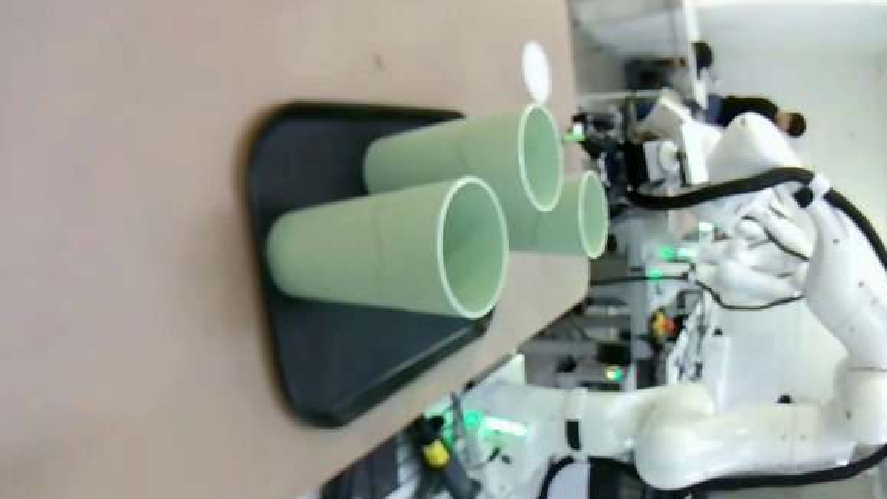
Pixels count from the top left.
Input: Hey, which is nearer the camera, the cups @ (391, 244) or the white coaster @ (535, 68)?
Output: The cups.
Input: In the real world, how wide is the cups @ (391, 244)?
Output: 7.3 cm.
